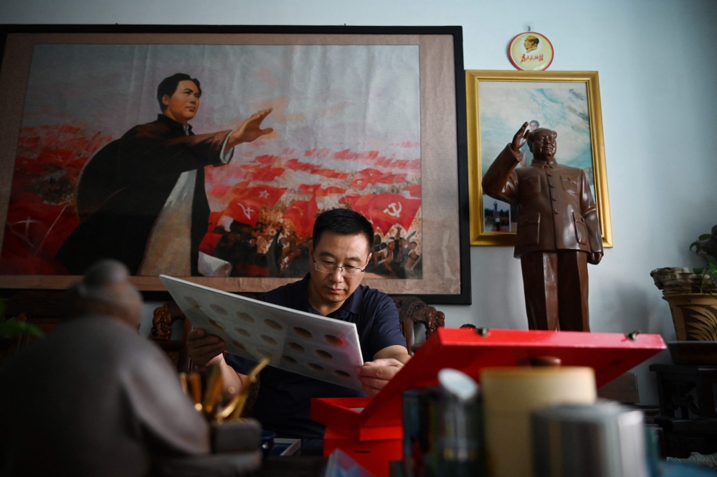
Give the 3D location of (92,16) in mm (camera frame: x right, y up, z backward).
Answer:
(-1321, 1105, -2301)

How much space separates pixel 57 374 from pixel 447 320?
1.77 metres

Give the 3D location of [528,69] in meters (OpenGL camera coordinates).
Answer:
(0.81, 0.80, -2.20)

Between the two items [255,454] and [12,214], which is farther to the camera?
[12,214]

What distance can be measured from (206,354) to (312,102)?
4.74 feet

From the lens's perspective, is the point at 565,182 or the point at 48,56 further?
the point at 48,56

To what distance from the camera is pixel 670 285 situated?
1.79m

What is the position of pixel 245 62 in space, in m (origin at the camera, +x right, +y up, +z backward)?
(-0.54, 0.85, -2.22)

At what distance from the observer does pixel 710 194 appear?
82.7 inches

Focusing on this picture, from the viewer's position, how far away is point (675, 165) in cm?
213

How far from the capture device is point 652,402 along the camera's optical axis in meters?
1.91

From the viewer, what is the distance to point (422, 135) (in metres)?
2.13

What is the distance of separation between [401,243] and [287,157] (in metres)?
0.65

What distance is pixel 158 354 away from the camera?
368mm

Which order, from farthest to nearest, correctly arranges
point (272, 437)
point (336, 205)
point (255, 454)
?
point (336, 205) → point (272, 437) → point (255, 454)

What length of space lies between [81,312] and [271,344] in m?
0.58

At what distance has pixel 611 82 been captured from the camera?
2.21 meters

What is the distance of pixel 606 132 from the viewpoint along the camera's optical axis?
7.11 ft

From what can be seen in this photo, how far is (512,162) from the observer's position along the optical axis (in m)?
1.74

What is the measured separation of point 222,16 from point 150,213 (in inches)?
41.0

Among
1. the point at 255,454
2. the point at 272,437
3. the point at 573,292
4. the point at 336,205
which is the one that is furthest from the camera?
the point at 336,205

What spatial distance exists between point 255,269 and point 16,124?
4.42 feet

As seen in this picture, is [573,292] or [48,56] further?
[48,56]
